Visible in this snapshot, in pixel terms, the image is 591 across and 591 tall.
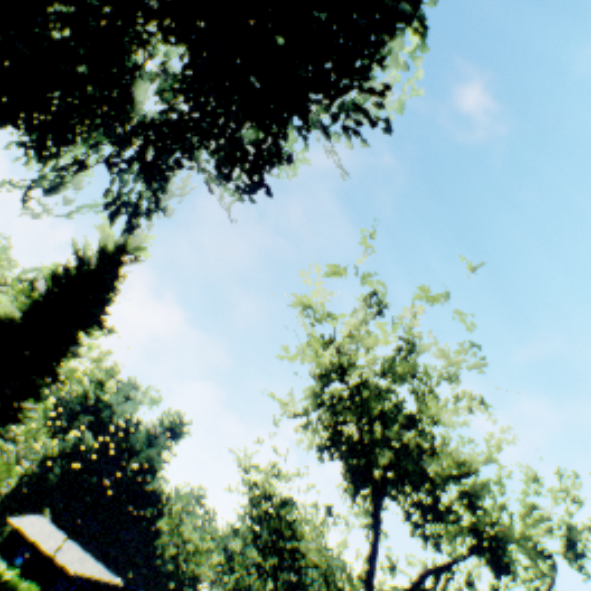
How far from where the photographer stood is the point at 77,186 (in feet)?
80.0

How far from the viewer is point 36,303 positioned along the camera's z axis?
40.8 meters

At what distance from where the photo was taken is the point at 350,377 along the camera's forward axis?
1466 inches

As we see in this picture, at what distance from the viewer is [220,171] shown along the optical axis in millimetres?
17780

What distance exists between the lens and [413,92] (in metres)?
18.7

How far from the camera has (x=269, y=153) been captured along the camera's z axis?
61.9 feet

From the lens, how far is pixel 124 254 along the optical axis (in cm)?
4389
